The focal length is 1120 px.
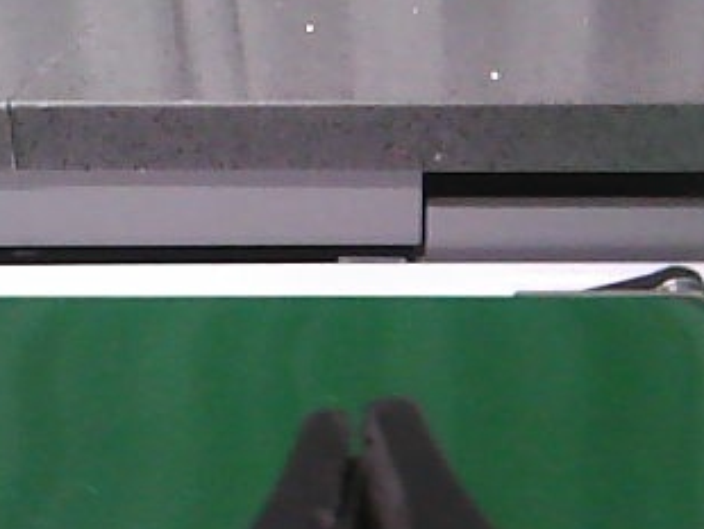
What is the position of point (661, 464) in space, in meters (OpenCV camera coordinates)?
(0.093, 0.059, 0.341)

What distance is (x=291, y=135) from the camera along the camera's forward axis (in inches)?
23.29

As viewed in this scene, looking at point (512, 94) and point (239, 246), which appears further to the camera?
point (239, 246)

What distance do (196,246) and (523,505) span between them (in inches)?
13.81

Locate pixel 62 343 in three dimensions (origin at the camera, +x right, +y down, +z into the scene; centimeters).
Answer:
(-10.5, 2.9, 41.0)

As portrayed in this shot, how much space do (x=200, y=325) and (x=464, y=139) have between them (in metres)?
0.223

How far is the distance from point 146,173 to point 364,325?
0.236 metres

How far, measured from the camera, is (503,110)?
0.581 m

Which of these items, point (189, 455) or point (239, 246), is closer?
point (189, 455)

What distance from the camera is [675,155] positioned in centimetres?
58.8

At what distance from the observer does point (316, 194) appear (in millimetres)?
618

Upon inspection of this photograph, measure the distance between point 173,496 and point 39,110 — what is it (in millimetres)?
317

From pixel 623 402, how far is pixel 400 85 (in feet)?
0.943

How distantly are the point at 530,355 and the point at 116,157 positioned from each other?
290 millimetres

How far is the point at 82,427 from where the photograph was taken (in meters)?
0.363

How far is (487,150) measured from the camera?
0.592m

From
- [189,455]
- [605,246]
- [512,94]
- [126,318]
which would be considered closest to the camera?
[189,455]

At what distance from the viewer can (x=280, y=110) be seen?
23.06 inches

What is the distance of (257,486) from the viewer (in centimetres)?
33.5

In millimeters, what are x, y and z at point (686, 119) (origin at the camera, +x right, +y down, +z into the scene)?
(174, -76, 578)

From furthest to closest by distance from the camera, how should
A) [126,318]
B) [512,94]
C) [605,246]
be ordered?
1. [605,246]
2. [512,94]
3. [126,318]

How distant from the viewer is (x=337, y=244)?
2.082ft

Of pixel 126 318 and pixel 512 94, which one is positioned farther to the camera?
pixel 512 94
